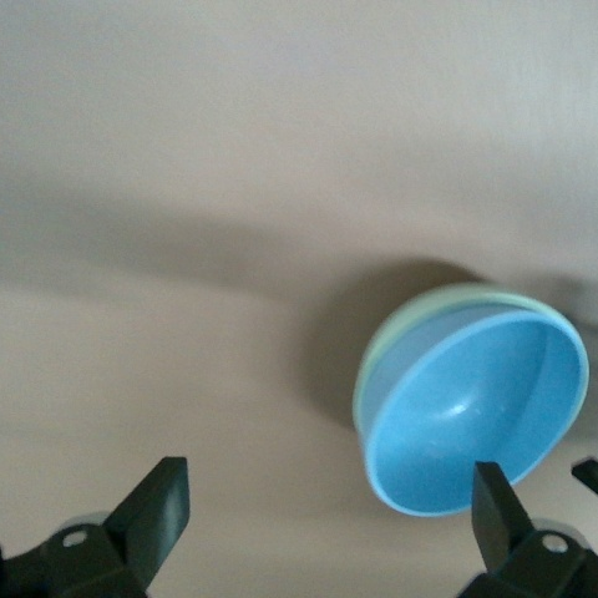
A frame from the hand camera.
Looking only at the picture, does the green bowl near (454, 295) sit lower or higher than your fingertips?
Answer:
higher
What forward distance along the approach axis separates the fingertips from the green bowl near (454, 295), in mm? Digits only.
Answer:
97
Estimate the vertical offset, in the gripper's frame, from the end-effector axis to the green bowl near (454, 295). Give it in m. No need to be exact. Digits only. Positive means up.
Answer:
0.06
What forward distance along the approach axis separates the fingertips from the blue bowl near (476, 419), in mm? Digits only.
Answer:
151
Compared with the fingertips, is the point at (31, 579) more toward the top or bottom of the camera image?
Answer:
bottom
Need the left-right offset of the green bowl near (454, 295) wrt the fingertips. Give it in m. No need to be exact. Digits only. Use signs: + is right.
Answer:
0.06
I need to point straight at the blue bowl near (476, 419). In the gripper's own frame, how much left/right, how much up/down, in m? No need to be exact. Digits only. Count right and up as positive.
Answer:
0.09, -0.03
